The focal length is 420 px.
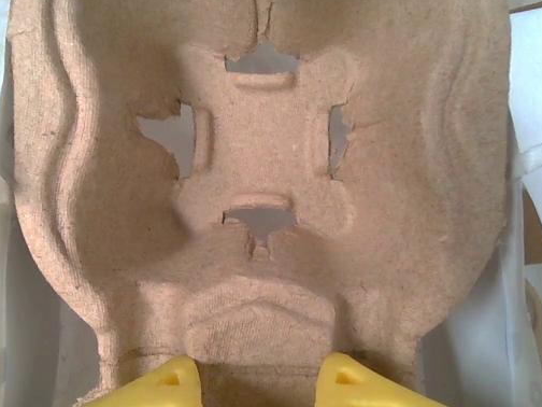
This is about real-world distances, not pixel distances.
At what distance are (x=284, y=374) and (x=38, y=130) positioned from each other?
70 millimetres

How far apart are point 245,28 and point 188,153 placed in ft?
0.128

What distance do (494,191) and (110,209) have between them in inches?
3.28

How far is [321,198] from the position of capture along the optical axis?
12.4cm

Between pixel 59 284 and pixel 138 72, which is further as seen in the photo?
pixel 138 72

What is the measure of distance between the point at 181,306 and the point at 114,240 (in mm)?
22

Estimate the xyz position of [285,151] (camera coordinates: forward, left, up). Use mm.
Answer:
(129, -4, 16)

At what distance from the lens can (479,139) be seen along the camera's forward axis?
8.7 centimetres

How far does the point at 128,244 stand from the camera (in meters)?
0.100

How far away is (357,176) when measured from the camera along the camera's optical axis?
11.7cm

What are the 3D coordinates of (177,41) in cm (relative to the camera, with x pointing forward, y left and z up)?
(11.6, 2.5, 4.4)

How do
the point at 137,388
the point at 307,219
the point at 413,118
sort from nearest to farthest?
1. the point at 137,388
2. the point at 413,118
3. the point at 307,219

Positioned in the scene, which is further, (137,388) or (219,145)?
(219,145)

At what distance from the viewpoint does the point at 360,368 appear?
8.2cm

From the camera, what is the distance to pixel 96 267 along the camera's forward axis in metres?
0.089

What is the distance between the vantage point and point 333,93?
12.6 cm

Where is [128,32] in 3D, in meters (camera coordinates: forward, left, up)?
(0.099, 0.033, 0.040)

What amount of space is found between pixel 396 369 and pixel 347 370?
16 mm

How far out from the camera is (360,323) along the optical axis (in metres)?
0.096

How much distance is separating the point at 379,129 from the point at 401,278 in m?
0.038

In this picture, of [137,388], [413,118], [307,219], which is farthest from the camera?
[307,219]

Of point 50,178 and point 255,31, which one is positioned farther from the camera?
point 255,31

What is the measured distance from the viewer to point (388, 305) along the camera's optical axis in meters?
0.094
